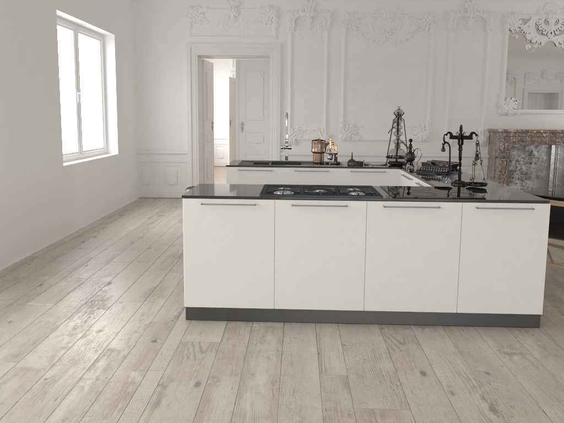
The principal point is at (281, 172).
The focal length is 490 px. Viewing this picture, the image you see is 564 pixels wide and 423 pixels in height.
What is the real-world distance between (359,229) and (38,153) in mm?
3652

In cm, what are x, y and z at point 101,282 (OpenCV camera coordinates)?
(-155, 94, 417)

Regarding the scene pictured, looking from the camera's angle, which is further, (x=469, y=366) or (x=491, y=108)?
(x=491, y=108)

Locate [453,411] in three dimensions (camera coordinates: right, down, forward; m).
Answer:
(0.84, 1.17, 2.39)

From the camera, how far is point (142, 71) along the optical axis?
815 cm

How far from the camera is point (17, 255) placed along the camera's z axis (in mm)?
4772

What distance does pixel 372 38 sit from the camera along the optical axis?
7933 millimetres

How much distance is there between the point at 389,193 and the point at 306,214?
63 centimetres

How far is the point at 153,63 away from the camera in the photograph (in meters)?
8.12

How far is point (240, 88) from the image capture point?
28.5ft

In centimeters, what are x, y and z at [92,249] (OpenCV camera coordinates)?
(-202, 82, 518)

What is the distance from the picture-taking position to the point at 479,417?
2.33 meters

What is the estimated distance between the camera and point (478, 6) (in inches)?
309

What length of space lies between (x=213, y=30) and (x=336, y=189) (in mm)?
5305

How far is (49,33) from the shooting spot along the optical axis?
533 centimetres

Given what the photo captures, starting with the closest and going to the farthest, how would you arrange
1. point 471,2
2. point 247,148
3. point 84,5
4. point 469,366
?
point 469,366 < point 84,5 < point 471,2 < point 247,148

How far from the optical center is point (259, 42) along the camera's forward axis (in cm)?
802

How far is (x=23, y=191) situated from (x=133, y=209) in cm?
256

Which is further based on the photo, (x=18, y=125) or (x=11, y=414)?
(x=18, y=125)

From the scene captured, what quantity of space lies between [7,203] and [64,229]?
1.18 m

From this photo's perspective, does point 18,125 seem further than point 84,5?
No

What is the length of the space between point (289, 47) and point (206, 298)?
217 inches

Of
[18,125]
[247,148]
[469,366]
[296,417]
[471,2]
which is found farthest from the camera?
[247,148]
